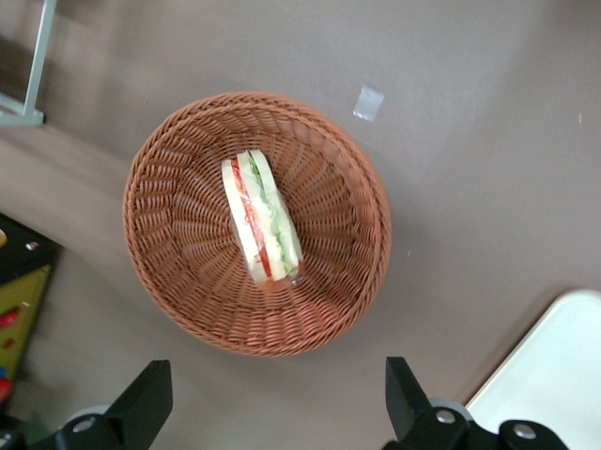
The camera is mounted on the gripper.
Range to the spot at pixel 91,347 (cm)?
52.7cm

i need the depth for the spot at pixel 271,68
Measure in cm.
39.8cm

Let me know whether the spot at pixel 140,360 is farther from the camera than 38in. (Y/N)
N

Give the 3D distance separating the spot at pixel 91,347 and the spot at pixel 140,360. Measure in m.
0.076m

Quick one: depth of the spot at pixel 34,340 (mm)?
536mm

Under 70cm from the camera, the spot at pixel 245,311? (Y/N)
Y

